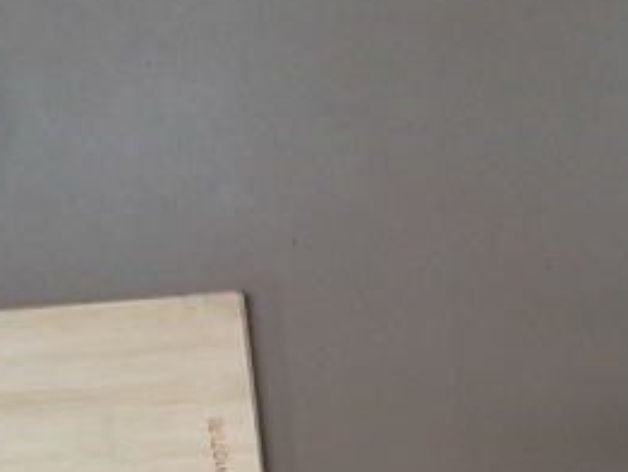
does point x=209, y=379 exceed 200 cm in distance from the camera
No.
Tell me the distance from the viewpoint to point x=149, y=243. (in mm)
Looks like 633 mm.
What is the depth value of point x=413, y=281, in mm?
Roughly 615 mm.
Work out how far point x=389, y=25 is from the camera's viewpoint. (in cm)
Around 60.9 cm.
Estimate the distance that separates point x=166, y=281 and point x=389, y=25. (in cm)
About 22.0 cm.
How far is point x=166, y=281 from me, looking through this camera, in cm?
Point x=166, y=281 sits about 63.3 cm away.
